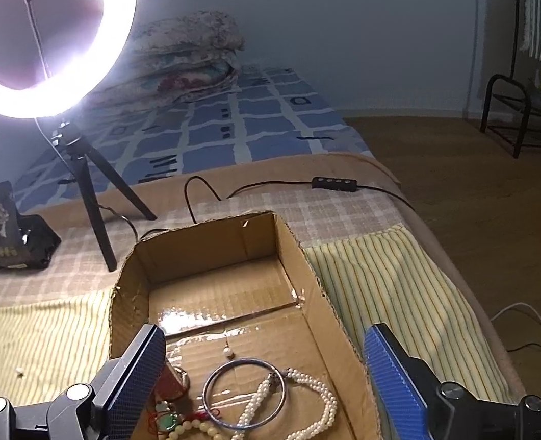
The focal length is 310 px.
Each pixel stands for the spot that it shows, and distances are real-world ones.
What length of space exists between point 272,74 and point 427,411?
4.651 feet

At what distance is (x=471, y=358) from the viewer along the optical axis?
0.23m

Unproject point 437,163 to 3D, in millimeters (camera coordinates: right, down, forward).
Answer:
(727, -257, 1222)

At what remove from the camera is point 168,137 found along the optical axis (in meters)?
0.78

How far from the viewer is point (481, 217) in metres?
0.92

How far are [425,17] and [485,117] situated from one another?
653 millimetres

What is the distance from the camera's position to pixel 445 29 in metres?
1.34

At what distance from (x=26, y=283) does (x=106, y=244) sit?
6.41 inches

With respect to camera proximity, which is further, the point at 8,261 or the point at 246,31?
the point at 246,31

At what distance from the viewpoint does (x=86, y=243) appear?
1.409 feet

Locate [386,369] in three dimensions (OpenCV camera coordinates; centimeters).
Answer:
(3.9, 4.9, 9.0)

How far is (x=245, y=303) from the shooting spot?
0.31m

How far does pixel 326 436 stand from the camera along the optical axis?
194mm

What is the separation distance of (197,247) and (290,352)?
0.494 feet

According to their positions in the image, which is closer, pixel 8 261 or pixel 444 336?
pixel 444 336

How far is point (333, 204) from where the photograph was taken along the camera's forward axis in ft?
1.44

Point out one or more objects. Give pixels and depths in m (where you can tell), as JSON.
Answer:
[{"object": "black snack bag", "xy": [1, 226], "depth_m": 0.349}, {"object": "blue metal bangle", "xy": [243, 397]}, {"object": "tripod", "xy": [88, 191], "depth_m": 0.358}, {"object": "open cardboard box", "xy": [329, 315], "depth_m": 0.233}, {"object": "controller", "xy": [335, 184], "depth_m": 0.470}]

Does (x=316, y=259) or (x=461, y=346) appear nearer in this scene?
(x=461, y=346)
